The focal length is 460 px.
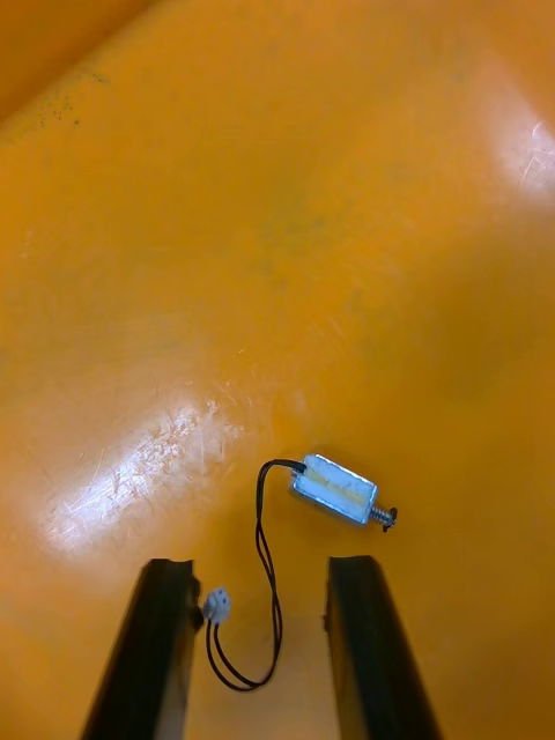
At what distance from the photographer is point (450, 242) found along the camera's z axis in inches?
5.08

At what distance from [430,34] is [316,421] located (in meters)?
0.119

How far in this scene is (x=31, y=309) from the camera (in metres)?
0.136

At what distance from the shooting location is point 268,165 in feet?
0.442

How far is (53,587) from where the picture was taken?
0.428 feet

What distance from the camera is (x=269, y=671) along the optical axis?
0.412 feet

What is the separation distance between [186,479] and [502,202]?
0.120m

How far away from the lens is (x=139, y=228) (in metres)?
0.136

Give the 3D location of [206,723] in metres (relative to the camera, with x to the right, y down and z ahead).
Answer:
(-0.017, 0.102, 0.126)

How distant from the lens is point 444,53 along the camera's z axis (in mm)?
133

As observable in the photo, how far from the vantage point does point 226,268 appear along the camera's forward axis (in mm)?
133

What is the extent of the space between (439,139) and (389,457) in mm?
93

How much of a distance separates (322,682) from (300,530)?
42 millimetres

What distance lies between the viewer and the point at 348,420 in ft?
0.420

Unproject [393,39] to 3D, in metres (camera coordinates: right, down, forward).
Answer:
(0.038, -0.095, 0.134)

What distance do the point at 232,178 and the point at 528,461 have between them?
11.7cm

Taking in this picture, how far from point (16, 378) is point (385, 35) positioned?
15.1 cm

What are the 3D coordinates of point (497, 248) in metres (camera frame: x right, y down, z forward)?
(0.066, -0.031, 0.128)
